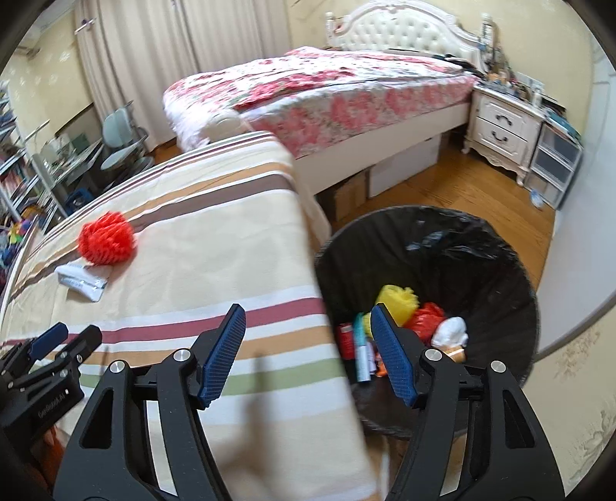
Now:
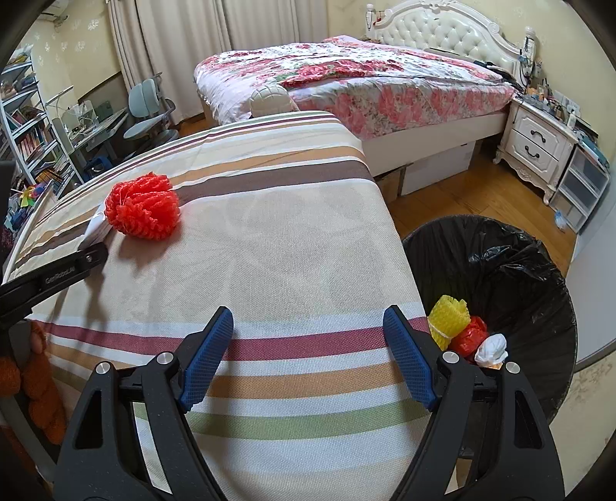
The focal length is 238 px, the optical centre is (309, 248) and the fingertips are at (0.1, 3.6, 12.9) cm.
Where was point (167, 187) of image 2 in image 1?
[122, 220]
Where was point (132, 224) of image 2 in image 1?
[100, 251]
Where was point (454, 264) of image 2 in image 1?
[393, 254]
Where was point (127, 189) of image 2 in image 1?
[93, 225]
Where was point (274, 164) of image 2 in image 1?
[212, 187]
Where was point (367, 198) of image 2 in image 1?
[276, 205]
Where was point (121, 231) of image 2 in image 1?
[93, 257]
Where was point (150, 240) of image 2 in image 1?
[116, 260]
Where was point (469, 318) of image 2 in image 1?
[416, 305]
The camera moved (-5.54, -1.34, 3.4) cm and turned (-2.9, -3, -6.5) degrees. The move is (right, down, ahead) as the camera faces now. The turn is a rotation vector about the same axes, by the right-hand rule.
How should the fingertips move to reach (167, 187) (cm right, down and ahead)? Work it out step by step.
Same point in image 1: (122, 220)
Lens distortion: too large to triangulate
Estimated depth ≈ 16.8 cm
Right of the camera ≈ -11.8 cm
Down from the camera ≈ -5.1 cm
Offset = (right, down, depth) − fingertips = (-11.8, -5.1, 16.8) − (0.1, 3.6, 12.9) = (-11.9, -8.7, 3.9) cm
Between the fingers? no
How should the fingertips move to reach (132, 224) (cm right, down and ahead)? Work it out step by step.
Same point in image 1: (100, 251)
Lens distortion: too large to triangulate
Estimated depth ≈ 14.2 cm
Right of the camera ≈ -13.3 cm
Down from the camera ≈ -1.8 cm
Offset = (right, down, depth) − fingertips = (-13.3, -1.8, 14.2) − (0.1, 3.6, 12.9) = (-13.4, -5.4, 1.3) cm
Between the fingers? no
